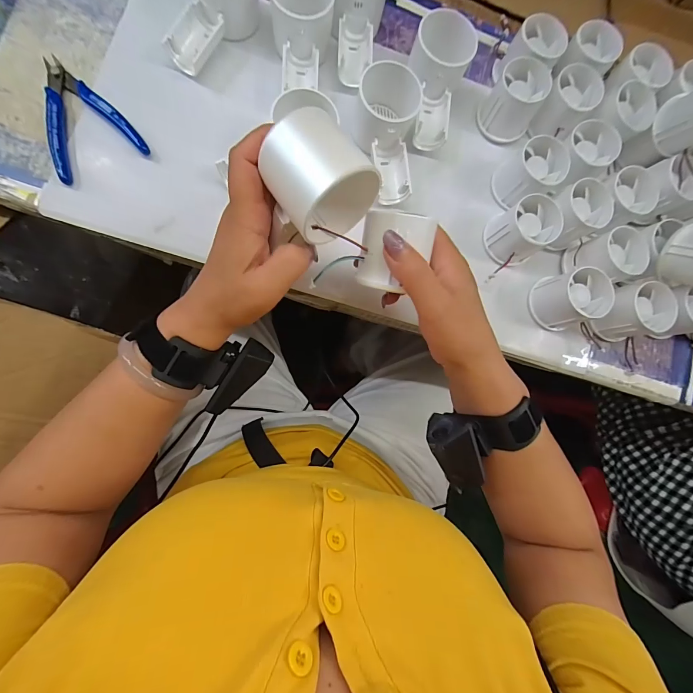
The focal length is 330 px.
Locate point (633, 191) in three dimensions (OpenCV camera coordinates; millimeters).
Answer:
(299, -162, 346)

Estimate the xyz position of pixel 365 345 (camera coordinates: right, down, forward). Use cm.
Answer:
(5.2, -0.4, 92.4)

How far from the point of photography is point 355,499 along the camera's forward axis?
0.759ft

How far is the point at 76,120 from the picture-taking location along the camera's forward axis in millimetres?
312

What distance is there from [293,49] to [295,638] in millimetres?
464

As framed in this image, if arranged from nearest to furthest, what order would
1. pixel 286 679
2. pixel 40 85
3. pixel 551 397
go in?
pixel 286 679
pixel 40 85
pixel 551 397

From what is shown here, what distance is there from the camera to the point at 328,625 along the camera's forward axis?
0.167m

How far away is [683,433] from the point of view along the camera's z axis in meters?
0.547

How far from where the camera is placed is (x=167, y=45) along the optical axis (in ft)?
1.015

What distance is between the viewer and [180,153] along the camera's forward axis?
0.319 meters

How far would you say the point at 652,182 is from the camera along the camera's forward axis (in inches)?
13.45

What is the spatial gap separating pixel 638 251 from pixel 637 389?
152mm

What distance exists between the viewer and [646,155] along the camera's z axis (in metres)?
0.360

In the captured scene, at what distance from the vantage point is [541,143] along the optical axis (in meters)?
0.334

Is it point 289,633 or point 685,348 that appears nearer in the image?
point 289,633

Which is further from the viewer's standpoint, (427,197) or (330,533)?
(427,197)

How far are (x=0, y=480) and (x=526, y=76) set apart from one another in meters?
0.574

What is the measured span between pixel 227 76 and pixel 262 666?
1.524ft

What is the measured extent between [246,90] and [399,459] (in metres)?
0.469

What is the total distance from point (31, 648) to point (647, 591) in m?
0.877

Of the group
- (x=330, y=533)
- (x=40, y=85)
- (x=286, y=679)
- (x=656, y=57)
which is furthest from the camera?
(x=656, y=57)

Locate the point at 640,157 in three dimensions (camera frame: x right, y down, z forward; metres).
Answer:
(0.322, -0.207, 0.363)

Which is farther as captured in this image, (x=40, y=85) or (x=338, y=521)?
(x=40, y=85)
